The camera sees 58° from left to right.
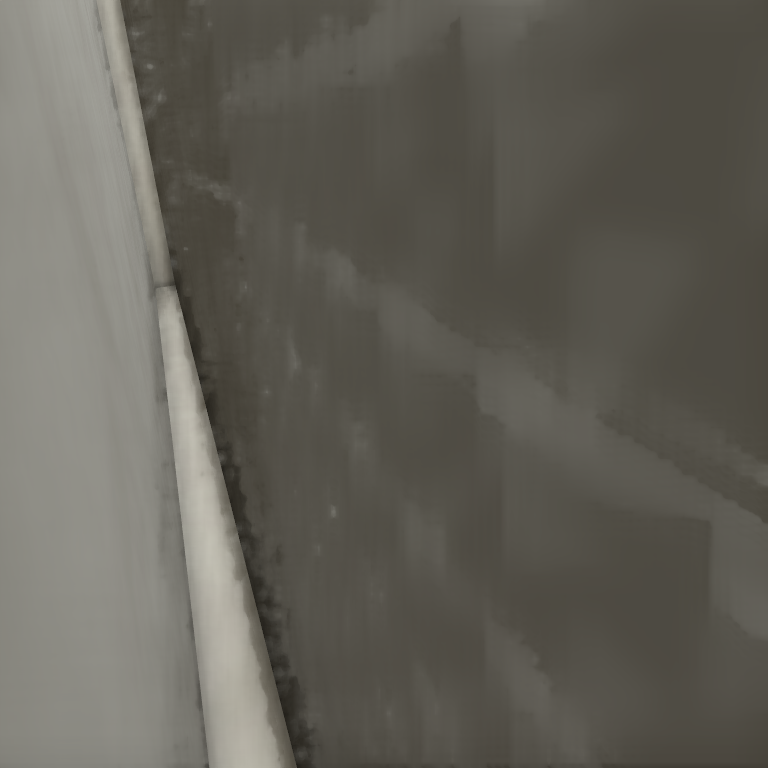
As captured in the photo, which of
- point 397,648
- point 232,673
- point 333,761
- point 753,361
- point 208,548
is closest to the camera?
point 753,361

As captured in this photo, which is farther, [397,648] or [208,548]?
[208,548]

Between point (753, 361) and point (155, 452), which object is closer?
point (753, 361)

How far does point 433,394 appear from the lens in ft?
0.38

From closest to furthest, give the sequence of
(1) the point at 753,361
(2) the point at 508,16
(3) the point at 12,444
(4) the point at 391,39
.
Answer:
(1) the point at 753,361
(2) the point at 508,16
(4) the point at 391,39
(3) the point at 12,444

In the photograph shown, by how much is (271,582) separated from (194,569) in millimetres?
657

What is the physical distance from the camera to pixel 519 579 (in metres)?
0.10

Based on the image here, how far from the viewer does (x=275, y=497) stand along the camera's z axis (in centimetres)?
42.9

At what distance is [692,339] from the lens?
0.182 feet

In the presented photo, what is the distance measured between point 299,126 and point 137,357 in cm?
90.4

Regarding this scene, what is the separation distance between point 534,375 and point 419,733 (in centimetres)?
12.9

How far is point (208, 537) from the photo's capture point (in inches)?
51.73

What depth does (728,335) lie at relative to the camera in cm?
5.2

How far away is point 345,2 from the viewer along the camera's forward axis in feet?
0.40

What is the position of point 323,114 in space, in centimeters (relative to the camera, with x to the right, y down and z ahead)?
(-1.3, -5.9, 15.0)

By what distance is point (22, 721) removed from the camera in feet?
0.63

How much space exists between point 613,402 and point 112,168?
1521 millimetres

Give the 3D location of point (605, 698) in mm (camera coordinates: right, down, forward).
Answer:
(26, 36, 80)

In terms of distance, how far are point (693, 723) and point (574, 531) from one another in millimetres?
22

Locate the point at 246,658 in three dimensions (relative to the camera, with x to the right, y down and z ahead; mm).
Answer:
(-201, 401, 1006)

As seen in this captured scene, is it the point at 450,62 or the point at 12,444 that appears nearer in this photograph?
the point at 450,62

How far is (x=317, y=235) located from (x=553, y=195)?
11.4 centimetres

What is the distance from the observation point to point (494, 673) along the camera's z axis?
0.373 feet
